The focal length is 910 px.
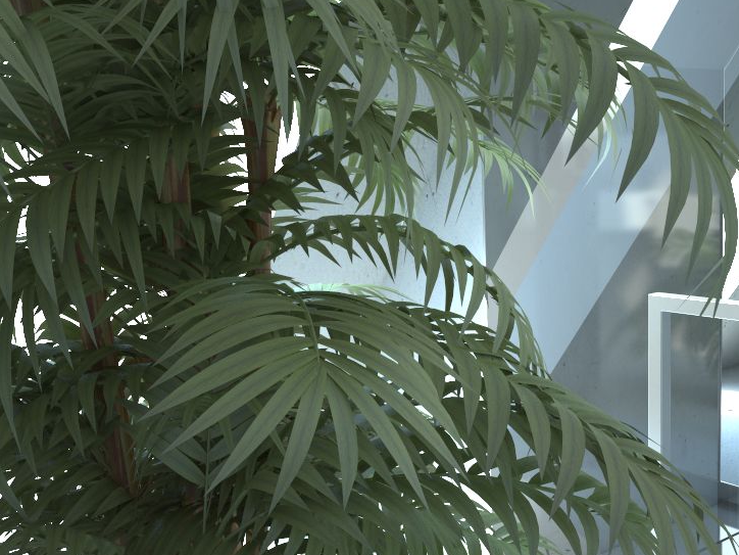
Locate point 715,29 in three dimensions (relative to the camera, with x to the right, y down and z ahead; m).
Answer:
(0.64, -0.46, 1.67)

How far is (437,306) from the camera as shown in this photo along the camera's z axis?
2412 millimetres

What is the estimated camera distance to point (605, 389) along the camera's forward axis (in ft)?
6.47

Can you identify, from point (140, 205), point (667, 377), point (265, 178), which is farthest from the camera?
point (667, 377)

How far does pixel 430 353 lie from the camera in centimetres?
53

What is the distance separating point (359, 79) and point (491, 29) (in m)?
0.13

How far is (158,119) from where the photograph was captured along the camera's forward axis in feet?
2.49

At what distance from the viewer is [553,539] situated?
2150mm

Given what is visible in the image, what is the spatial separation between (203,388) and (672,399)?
5.12ft

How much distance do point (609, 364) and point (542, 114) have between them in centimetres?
57

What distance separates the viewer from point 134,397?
2.43ft

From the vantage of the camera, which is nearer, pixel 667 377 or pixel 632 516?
pixel 632 516

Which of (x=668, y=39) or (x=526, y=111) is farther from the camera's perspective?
(x=668, y=39)

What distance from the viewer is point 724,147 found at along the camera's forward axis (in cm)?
56

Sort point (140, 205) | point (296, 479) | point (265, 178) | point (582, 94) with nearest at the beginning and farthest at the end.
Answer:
point (140, 205) → point (296, 479) → point (265, 178) → point (582, 94)

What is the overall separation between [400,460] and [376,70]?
0.22 meters

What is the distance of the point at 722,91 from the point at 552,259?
54cm

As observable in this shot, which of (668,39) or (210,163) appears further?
(668,39)

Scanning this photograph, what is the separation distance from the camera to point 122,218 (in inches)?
28.4

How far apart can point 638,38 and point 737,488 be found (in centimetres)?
90

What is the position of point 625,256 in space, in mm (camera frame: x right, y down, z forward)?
(535, -45, 1891)

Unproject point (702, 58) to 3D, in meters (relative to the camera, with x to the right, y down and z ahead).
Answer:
(0.62, -0.41, 1.70)

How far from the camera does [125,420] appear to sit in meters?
0.85
